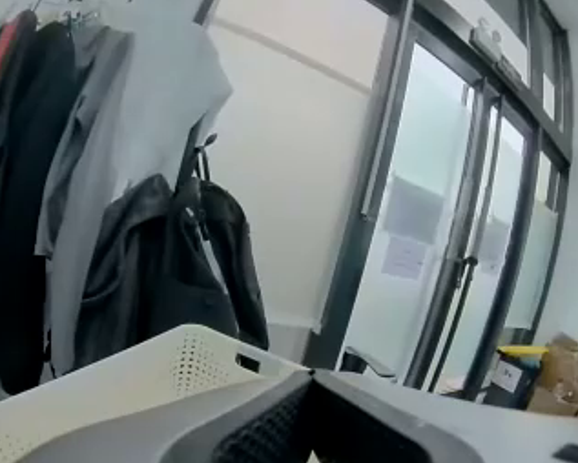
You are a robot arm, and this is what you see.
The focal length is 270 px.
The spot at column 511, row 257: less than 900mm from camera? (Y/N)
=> N
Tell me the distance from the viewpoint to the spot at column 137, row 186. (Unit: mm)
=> 568mm
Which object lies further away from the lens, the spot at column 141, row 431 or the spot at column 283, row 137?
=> the spot at column 283, row 137
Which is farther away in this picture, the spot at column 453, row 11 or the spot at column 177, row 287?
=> the spot at column 453, row 11
